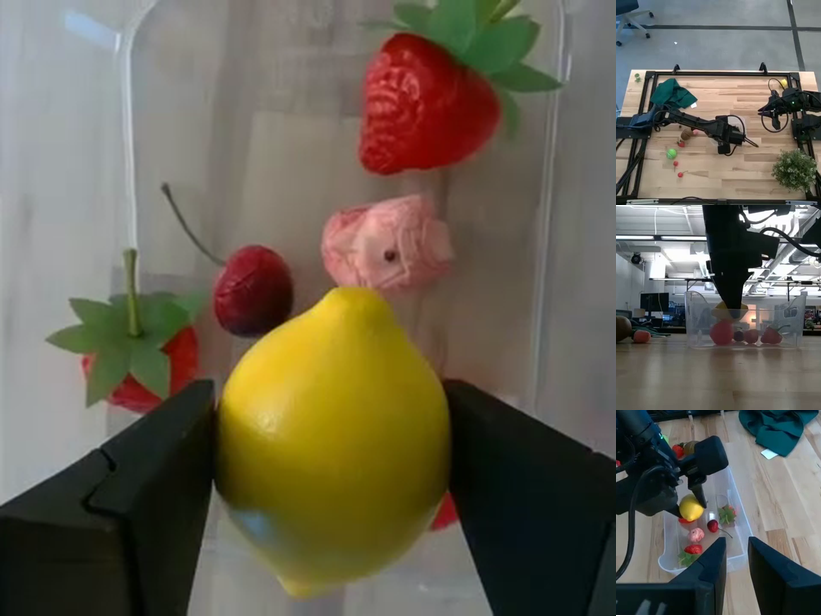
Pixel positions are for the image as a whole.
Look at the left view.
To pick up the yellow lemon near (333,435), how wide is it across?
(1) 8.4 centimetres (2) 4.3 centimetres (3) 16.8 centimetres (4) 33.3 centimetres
(2)
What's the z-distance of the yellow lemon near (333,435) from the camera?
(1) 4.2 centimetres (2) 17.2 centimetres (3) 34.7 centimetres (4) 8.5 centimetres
(4)
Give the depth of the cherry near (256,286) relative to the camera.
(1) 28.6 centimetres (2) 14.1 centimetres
(2)
